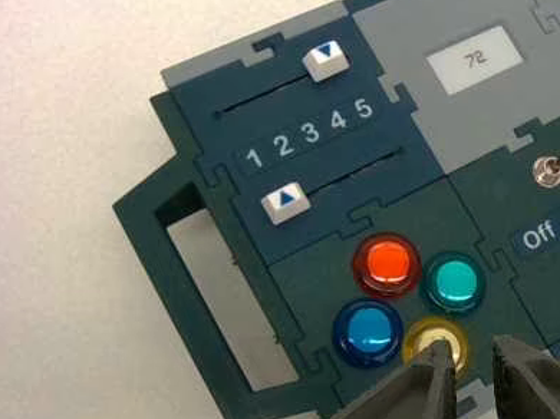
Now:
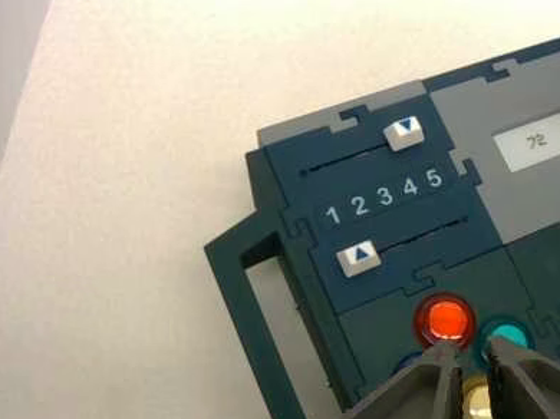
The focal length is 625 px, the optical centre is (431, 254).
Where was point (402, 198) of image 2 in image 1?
[330, 133]
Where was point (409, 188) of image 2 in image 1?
[337, 122]
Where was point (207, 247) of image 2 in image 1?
[116, 205]
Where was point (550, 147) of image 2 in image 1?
[490, 64]
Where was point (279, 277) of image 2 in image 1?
[212, 231]
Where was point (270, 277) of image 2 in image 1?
[202, 232]
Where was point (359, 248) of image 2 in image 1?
[283, 192]
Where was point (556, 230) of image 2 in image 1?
[502, 154]
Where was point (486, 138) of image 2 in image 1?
[418, 59]
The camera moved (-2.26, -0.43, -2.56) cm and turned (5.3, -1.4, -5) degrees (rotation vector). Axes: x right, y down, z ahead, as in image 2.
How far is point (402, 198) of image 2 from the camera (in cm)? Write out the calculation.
In image 1: (330, 133)
Lens distortion: small
With the camera's turn undone = (330, 133) rotated by (-5.3, 1.4, 5) degrees = (355, 185)
Shift in x = 355 - 402 = -47 px
Pixels from centre = 355 - 431 = -76 px
Depth = (focal length × move right - pixels from centre × move ahead) / shift = (625 × (-2.26) - (-76) × (-2.56)) / (-47) = (-1412.5 - 194.56) / (-47) = -1607.06 / (-47) = 34.2 cm
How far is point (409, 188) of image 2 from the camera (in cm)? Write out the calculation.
In image 1: (337, 122)
Lens distortion: small
With the camera's turn undone = (337, 122) rotated by (-5.3, 1.4, 5) degrees = (363, 175)
Shift in x = 363 - 409 = -46 px
Pixels from centre = 363 - 431 = -68 px
Depth = (focal length × move right - pixels from centre × move ahead) / shift = (625 × (-2.26) - (-68) × (-2.56)) / (-46) = (-1412.5 - 174.08) / (-46) = -1586.58 / (-46) = 34.5 cm
